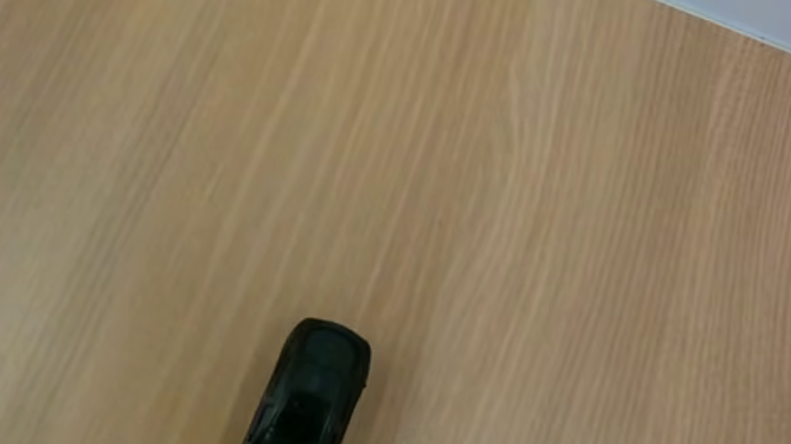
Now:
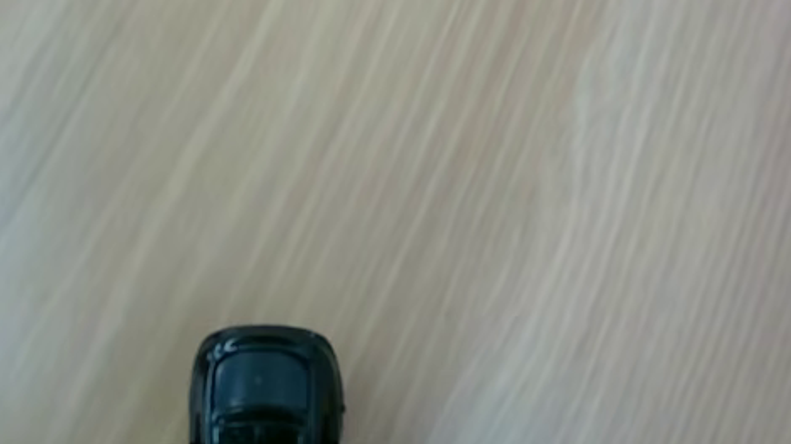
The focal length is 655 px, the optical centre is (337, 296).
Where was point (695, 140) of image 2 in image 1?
[592, 106]
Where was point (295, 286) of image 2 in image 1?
[339, 213]
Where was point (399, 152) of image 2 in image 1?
[398, 126]
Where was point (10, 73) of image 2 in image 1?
[149, 95]
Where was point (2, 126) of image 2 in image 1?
[146, 127]
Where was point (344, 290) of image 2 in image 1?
[371, 214]
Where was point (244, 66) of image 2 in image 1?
[294, 81]
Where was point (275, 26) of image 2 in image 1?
[311, 55]
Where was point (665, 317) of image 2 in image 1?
[584, 219]
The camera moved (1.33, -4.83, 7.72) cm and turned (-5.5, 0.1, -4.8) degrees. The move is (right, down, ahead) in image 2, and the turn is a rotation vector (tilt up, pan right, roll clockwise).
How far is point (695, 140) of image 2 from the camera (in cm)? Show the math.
Same point in image 1: (592, 106)
Lens distortion: small
With the camera's turn undone = (592, 106) rotated by (5.5, -0.1, 4.8) degrees = (617, 59)
Shift in y = 59 - 140 = -81 px
Pixels from centre = 59 - 296 = -237 px
Depth = (focal length * move down - pixels from centre * move ahead) / shift = (655 * (-4.83) - (-237) * 7.72) / (-81) = (-3163.65 - (-1829.64)) / (-81) = -1334.01 / (-81) = 16.5 cm
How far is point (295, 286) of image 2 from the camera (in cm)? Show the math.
Same point in image 1: (339, 213)
Lens distortion: small
With the camera's turn undone = (339, 213) rotated by (5.5, -0.1, 4.8) degrees = (348, 149)
Shift in y = 149 - 286 = -137 px
Pixels from centre = 149 - 296 = -147 px
Depth = (focal length * move down - pixels from centre * move ahead) / shift = (655 * (-4.83) - (-147) * 7.72) / (-137) = (-3163.65 - (-1134.84)) / (-137) = -2028.81 / (-137) = 14.8 cm
